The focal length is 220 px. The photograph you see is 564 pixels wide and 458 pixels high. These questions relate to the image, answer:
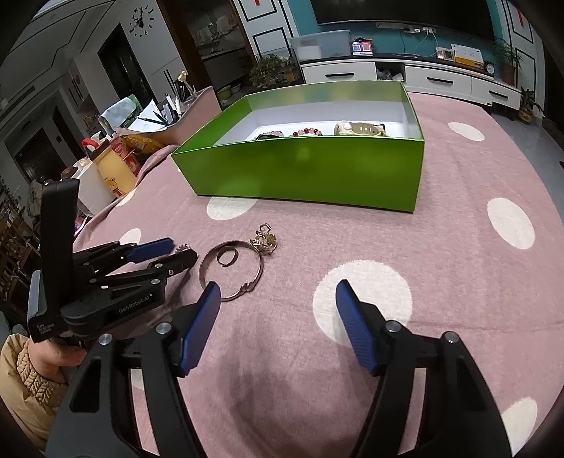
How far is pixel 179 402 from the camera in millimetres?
42

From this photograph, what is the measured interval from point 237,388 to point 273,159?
190 mm

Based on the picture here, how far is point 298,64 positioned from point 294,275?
1.923m

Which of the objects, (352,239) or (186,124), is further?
(186,124)

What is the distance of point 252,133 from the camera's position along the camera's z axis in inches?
15.08

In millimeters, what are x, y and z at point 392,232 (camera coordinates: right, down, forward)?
(97, 3, 168)

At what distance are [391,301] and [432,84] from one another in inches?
73.78

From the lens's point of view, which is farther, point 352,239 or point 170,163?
point 170,163

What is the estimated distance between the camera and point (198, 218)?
0.847 feet

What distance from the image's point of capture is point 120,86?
233.9cm

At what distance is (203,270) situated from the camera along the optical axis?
0.656 ft

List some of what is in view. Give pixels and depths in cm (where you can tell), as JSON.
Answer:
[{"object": "green box", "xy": [300, 169], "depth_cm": 18.9}, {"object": "yellow container", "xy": [113, 169], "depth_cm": 37.1}, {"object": "beige sleeve", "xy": [21, 370]}, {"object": "bangle", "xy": [202, 268]}]

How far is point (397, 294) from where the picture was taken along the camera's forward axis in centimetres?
13.4

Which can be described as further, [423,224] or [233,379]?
[423,224]

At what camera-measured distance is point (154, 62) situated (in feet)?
6.180

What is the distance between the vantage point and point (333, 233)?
18.6 cm

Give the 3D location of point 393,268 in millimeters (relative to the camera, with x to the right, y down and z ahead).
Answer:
(87, 31, 147)

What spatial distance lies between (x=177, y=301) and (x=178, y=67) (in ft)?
9.705
